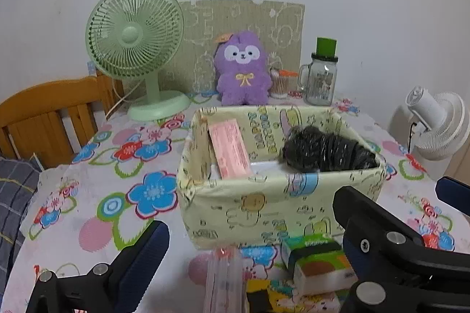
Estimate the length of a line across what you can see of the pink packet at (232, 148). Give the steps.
Physical size ≈ 4.0 cm
Edges: (214, 153), (244, 145)
Size in pixels = √((244 - 214)² + (153 - 145)²) = 31 px
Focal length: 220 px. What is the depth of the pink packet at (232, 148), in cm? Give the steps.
Distance = focal length · physical size / size in pixels = 220 · 4.0 / 31 = 28.4 cm
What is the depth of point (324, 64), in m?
0.517
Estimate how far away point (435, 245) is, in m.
0.215
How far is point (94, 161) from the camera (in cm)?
34.6
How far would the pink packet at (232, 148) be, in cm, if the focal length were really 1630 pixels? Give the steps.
Distance = focal length · physical size / size in pixels = 1630 · 4.0 / 31 = 210.3 cm
